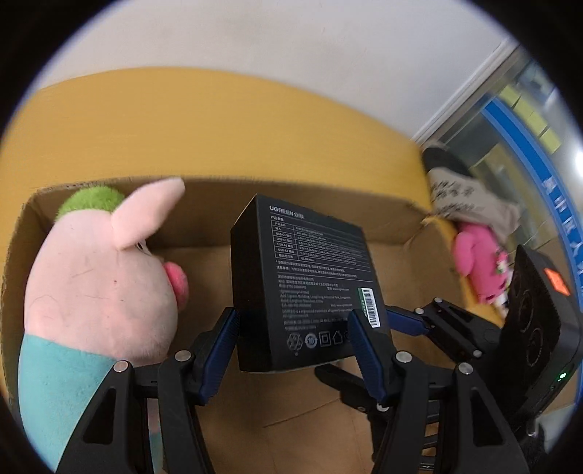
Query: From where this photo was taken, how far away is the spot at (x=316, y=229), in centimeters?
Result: Around 13.0 centimeters.
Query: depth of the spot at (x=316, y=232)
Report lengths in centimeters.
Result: Around 12.9 centimeters.
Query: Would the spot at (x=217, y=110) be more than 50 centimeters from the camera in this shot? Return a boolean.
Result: False
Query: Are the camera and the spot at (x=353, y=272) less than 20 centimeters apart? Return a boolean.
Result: True
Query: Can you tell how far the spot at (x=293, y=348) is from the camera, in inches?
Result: Around 3.6 inches.
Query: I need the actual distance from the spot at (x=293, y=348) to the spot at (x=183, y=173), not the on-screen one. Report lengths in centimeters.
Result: Around 22.9 centimeters.
